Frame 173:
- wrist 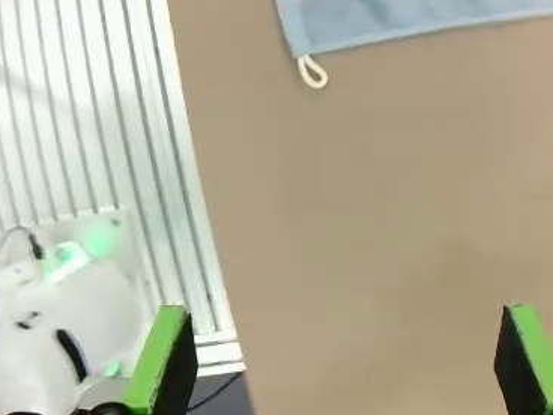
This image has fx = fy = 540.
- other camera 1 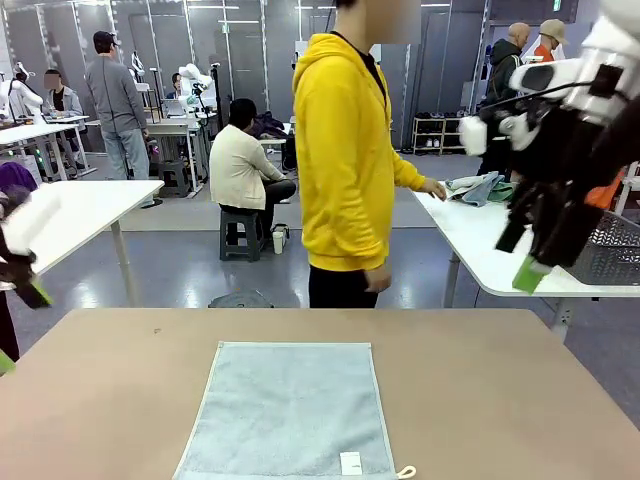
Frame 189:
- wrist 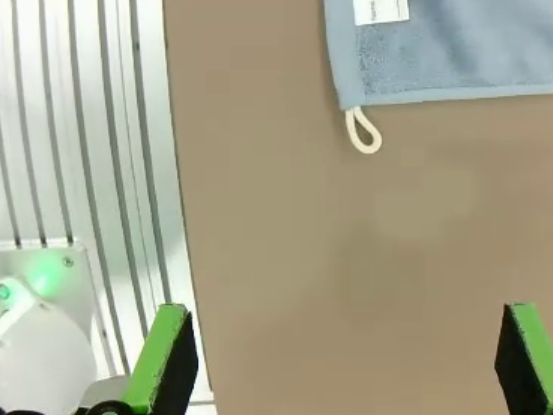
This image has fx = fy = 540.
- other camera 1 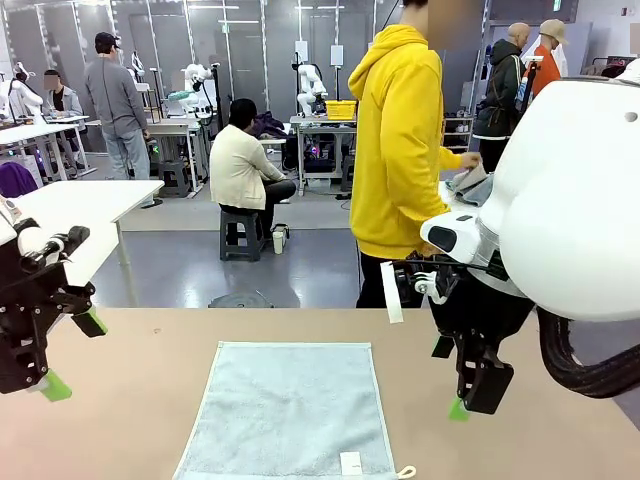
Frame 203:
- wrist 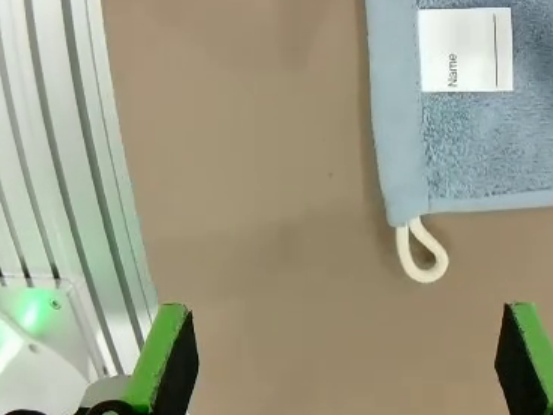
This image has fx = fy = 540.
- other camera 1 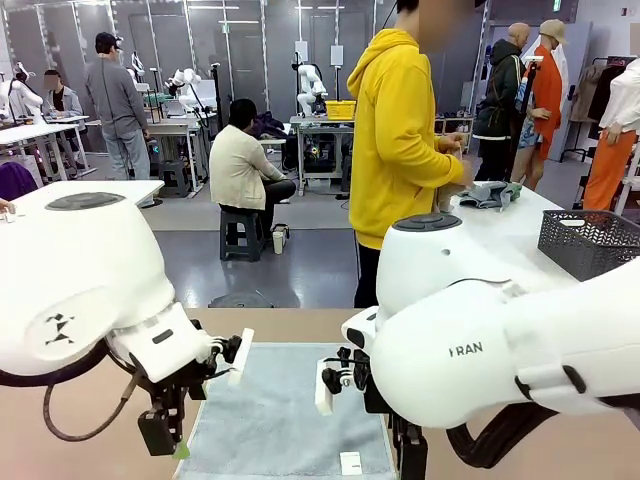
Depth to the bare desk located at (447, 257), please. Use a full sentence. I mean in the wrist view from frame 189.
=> The bare desk located at (447, 257) lies at roughly 37.5 cm from the camera.
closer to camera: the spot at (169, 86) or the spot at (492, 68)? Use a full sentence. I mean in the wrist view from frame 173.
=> Weighing the spot at (169, 86) against the spot at (492, 68) for camera distance, the nearer is the spot at (492, 68).
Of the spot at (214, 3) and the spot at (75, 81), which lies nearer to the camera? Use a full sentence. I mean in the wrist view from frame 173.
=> The spot at (214, 3) and the spot at (75, 81) differ in depth, and the closer of them is the spot at (214, 3).
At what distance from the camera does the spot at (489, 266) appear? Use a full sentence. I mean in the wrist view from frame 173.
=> From where the picture was taken, the spot at (489, 266) is about 50.5 cm away.
